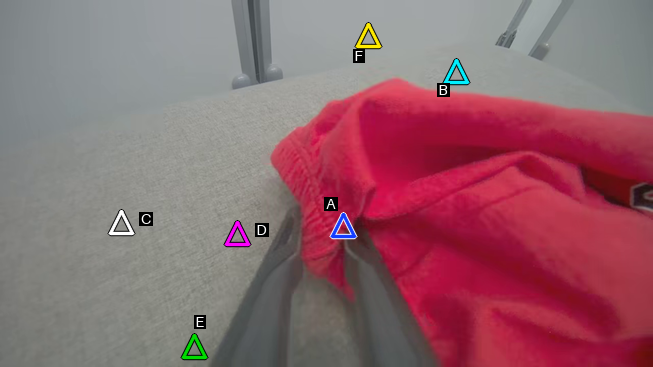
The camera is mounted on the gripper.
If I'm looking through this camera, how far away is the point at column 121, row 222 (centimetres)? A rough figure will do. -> 12 cm.
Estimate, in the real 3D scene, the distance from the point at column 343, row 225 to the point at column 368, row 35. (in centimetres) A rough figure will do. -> 65 cm.
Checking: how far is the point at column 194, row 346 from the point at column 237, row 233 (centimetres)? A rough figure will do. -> 5 cm.
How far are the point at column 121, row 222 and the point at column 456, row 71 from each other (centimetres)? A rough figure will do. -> 37 cm.
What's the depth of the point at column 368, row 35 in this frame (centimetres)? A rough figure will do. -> 60 cm.
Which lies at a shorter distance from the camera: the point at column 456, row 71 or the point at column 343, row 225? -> The point at column 343, row 225.
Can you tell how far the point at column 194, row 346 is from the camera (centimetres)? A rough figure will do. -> 9 cm.
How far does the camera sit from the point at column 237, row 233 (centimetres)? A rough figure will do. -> 13 cm.
